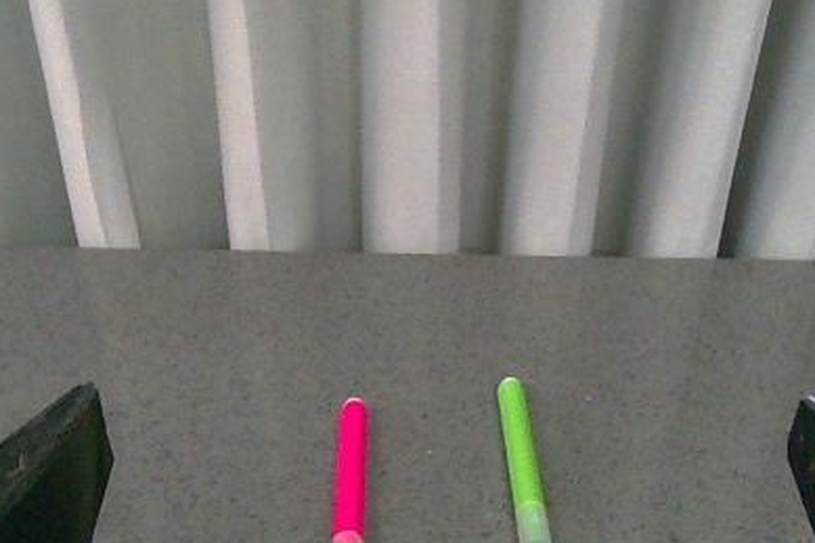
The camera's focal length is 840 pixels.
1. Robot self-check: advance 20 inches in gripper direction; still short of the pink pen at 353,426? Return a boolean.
false
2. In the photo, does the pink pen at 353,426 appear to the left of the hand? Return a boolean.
true
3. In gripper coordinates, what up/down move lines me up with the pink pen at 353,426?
down by 10.3 inches
